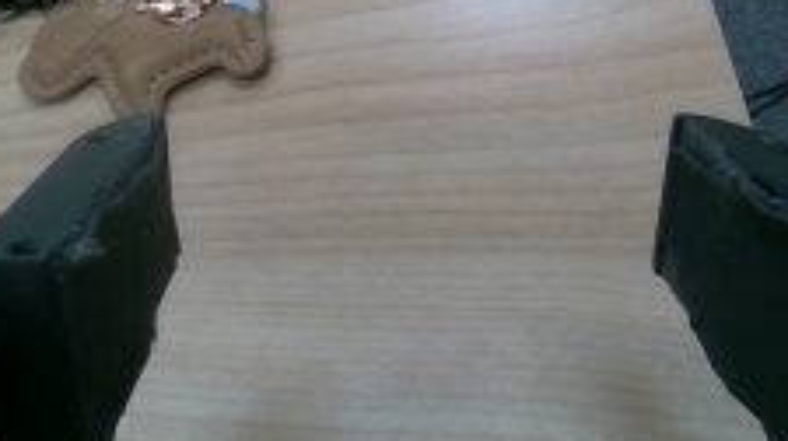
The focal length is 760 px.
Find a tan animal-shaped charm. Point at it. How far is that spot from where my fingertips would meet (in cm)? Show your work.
Where the fingertips would meet: pixel (415, 166), depth ≈ 11.2 cm
Tan animal-shaped charm: pixel (141, 43), depth ≈ 16.7 cm
Ahead = object depth − fingertip depth = 16.7 − 11.2 = 5.5 cm
Right of the fingertips ≈ -5.6 cm
Down from the fingertips ≈ -2.4 cm
Total distance = √(ahead² + right² + down²) = √(5.5² + (-5.6)² + (-2.4)²) = 8.2 cm
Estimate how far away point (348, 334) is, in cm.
12.4
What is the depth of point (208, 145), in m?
0.154
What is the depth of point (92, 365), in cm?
7.1
